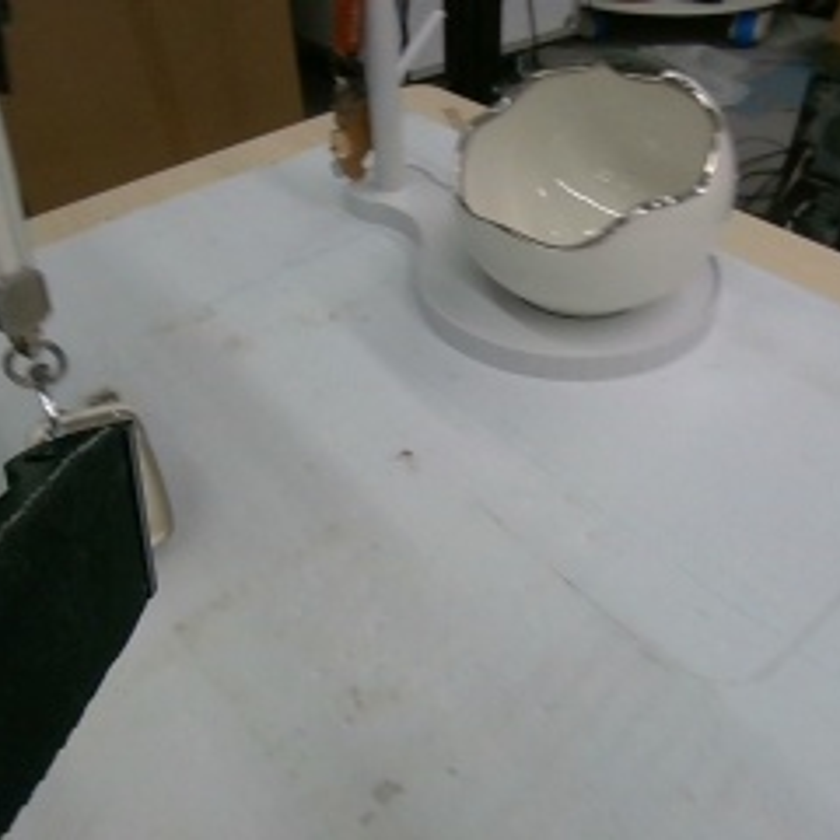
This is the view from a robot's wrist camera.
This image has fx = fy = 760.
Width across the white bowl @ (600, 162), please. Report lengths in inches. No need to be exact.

~5 inches.

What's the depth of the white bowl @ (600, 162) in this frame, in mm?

~414 millimetres.

